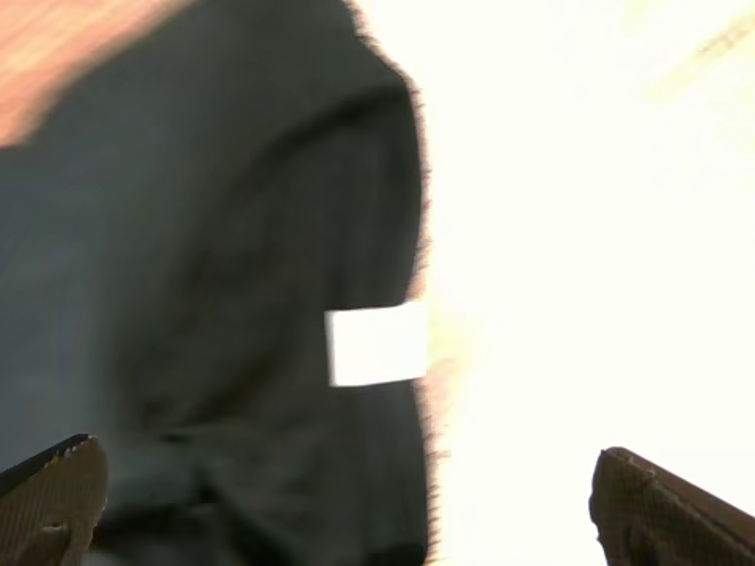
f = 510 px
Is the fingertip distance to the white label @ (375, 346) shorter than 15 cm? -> yes
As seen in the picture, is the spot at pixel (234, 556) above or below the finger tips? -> below
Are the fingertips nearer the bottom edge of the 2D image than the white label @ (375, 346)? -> yes
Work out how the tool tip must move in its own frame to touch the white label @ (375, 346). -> right: 1.0 cm, down: 4.2 cm and forward: 10.5 cm
